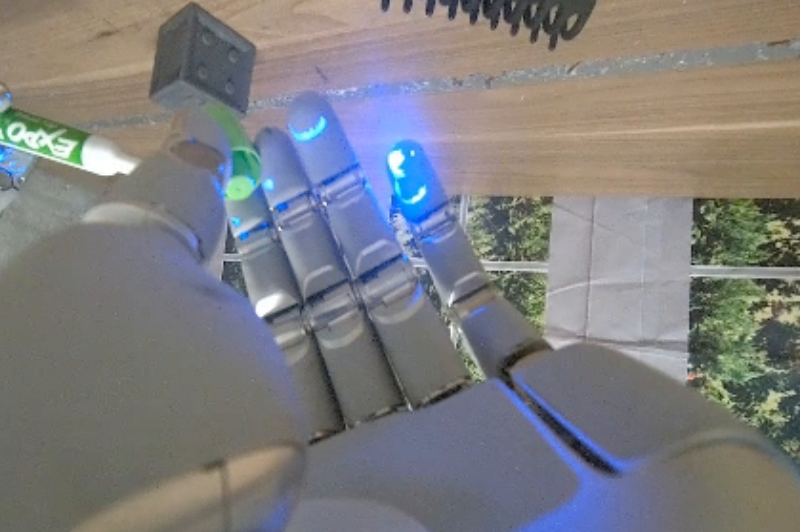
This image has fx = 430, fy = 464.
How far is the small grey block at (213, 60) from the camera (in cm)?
30.8
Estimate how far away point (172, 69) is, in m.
0.301
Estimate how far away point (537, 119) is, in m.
0.374
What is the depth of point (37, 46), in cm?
38.6
